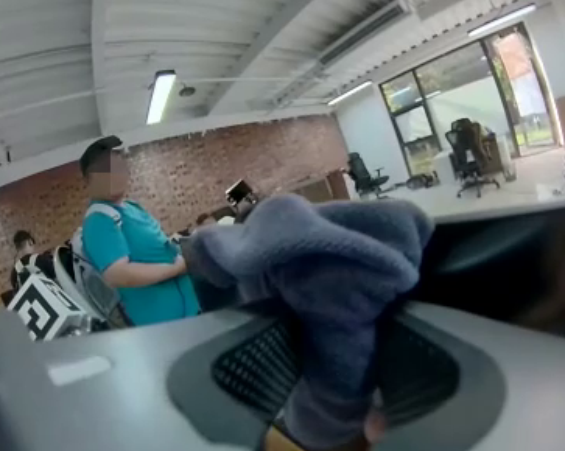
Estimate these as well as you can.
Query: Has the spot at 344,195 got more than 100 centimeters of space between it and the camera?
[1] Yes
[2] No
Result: 1
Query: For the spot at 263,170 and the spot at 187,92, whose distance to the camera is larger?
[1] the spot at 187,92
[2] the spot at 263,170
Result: 2
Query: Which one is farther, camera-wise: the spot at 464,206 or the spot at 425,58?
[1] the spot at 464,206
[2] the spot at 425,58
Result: 2
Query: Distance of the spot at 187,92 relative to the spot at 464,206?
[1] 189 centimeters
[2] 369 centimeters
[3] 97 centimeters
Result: 2
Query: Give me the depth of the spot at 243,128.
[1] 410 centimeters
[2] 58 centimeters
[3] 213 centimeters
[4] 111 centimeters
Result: 1
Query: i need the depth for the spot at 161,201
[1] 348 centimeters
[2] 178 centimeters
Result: 1
